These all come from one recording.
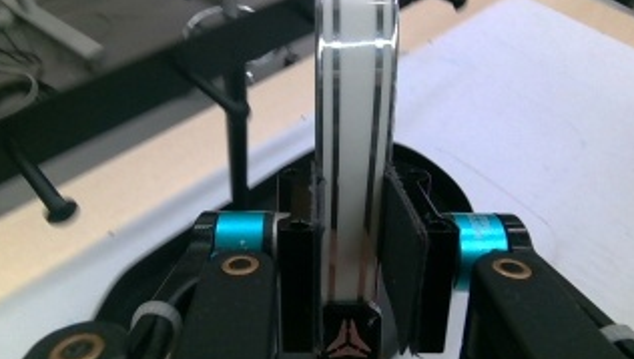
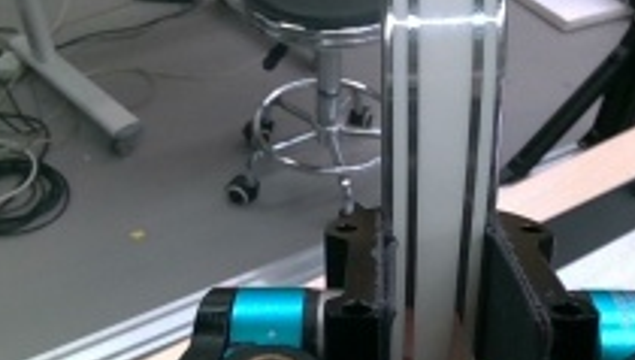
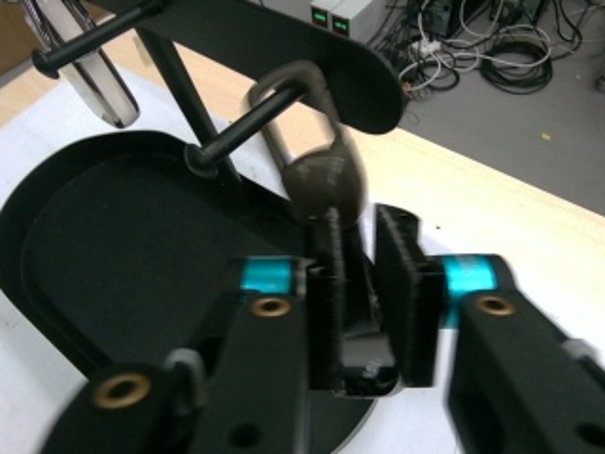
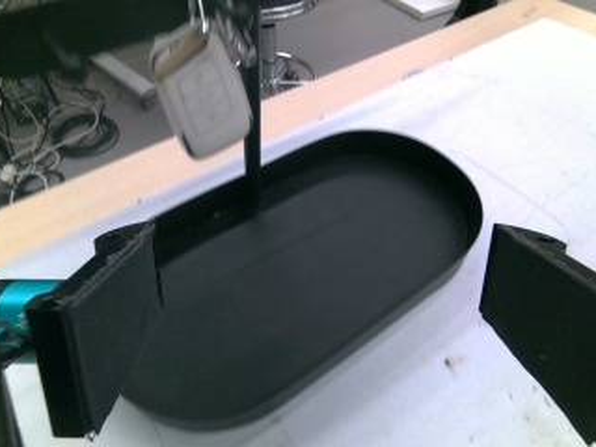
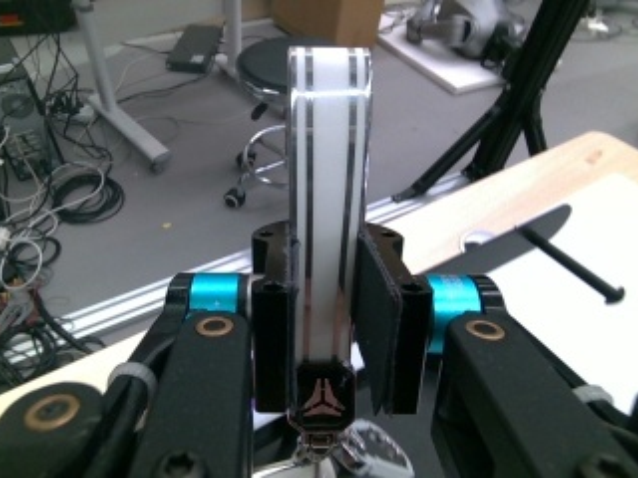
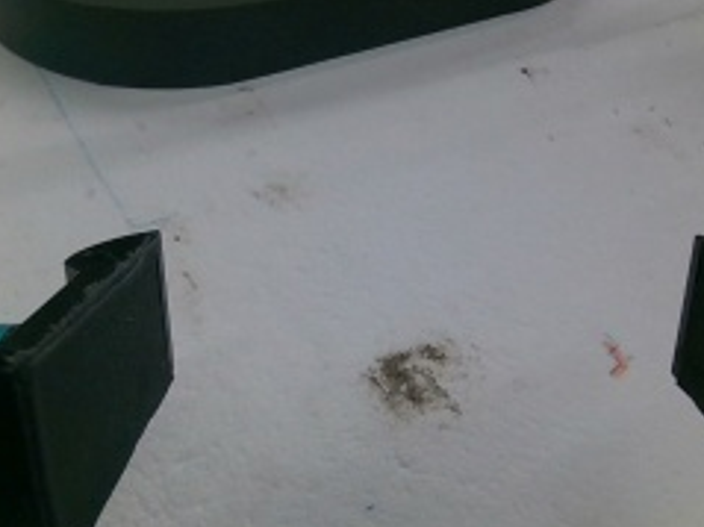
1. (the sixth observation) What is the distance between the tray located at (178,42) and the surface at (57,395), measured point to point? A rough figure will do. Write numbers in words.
seven inches
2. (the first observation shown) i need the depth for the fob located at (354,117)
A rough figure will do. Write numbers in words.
four inches
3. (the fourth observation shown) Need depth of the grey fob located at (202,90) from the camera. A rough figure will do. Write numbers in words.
seven inches
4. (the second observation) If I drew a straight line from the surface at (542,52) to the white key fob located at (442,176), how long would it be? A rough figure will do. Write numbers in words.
seventy-nine inches
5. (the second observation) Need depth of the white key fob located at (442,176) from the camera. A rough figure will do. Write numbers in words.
four inches
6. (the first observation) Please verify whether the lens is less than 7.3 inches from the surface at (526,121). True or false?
false
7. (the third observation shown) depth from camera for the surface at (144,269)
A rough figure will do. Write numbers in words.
eleven inches
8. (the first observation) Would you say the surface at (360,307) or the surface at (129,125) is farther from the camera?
the surface at (129,125)
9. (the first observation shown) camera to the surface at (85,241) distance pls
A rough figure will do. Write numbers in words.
thirteen inches
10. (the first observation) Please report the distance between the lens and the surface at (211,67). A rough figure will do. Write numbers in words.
seven inches
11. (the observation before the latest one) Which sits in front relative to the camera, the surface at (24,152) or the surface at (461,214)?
the surface at (461,214)
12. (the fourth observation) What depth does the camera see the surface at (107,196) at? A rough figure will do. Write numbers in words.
fourteen inches
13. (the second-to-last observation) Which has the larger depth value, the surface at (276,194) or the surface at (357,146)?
the surface at (276,194)
